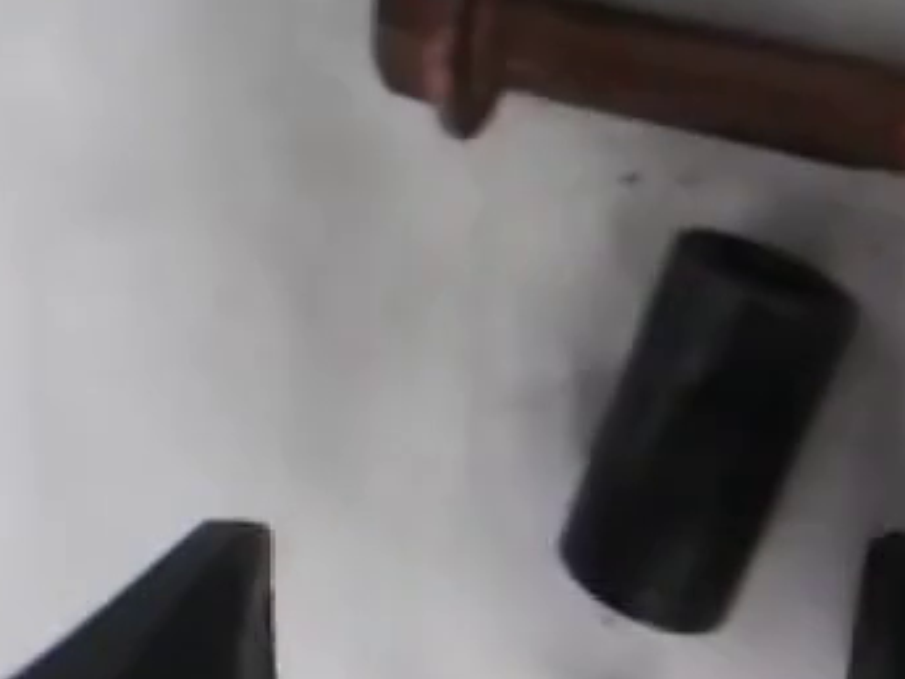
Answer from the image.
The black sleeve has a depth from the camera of 4 in.
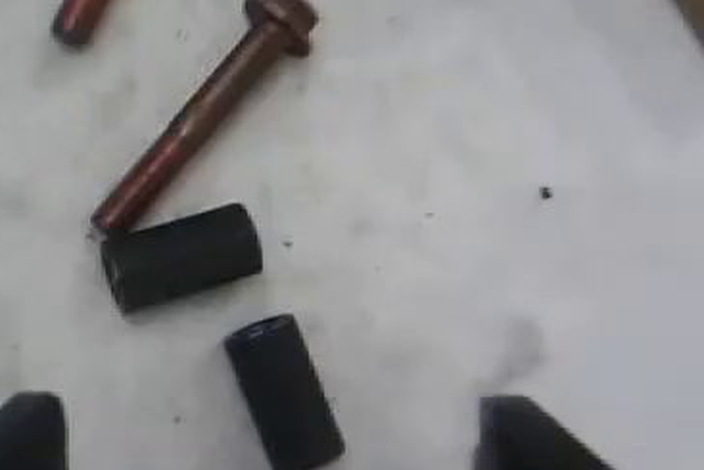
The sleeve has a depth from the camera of 9 in.
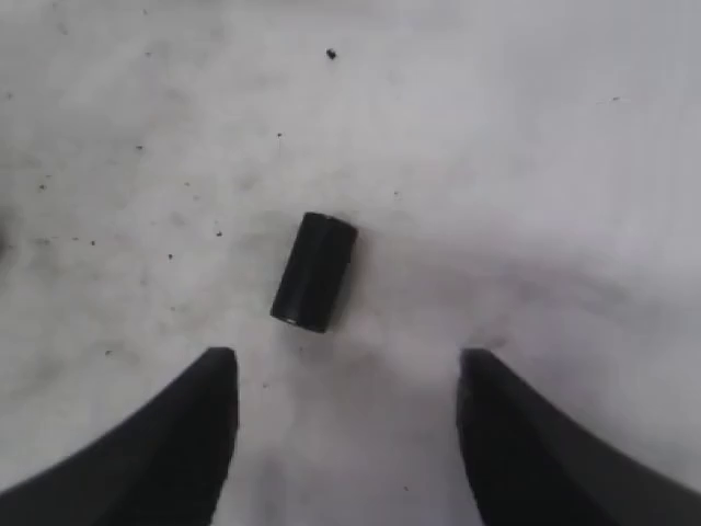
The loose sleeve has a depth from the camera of 6 in.
